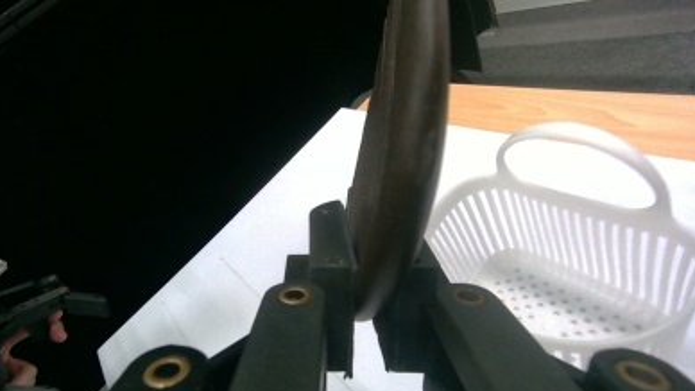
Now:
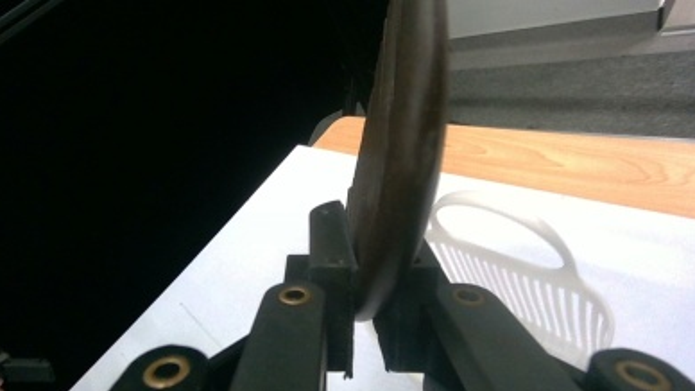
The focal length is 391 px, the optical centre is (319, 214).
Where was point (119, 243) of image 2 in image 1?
[158, 206]
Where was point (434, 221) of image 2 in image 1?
[500, 164]
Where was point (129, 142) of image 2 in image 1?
[171, 107]
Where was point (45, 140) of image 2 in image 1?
[92, 102]
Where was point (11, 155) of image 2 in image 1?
[61, 114]
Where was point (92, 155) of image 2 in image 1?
[135, 118]
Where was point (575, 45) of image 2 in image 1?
[640, 19]
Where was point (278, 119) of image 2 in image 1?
[316, 91]
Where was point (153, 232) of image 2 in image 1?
[190, 198]
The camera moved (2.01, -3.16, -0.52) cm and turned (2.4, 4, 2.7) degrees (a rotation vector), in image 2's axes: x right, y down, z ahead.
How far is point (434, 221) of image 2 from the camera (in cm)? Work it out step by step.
Match in image 1: (500, 164)
Lens distortion: small
Without the rotation = (500, 164) rotated by (-2.4, -4, -2.7) degrees = (465, 174)
Shift in y = 174 - 221 = -47 px
Pixels from centre = 174 - 214 = -40 px
Depth = (focal length × move down - pixels from centre × move ahead) / shift = (391 × (-3.16) - (-40) × (-0.52)) / (-47) = (-1235.56 - 20.8) / (-47) = -1256.36 / (-47) = 26.7 cm
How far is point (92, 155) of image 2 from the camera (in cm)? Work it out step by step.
Match in image 1: (135, 118)
Lens distortion: small
Without the rotation = (135, 118) rotated by (-2.4, -4, -2.7) degrees = (98, 142)
Shift in y = 142 - 155 = -13 px
Pixels from centre = 142 - 214 = -72 px
Depth = (focal length × move down - pixels from centre × move ahead) / shift = (391 × (-3.16) - (-72) × (-0.52)) / (-13) = (-1235.56 - 37.44) / (-13) = -1273 / (-13) = 97.9 cm
